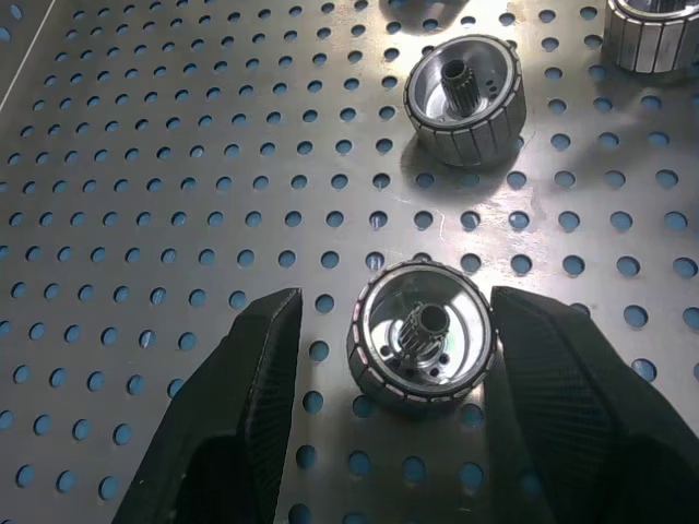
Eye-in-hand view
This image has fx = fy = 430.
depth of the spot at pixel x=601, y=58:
150 millimetres.
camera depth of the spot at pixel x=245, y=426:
62 millimetres.
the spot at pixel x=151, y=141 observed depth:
176 millimetres.
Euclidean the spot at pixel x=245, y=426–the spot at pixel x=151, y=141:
153 millimetres.
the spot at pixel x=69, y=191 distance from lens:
174 millimetres.
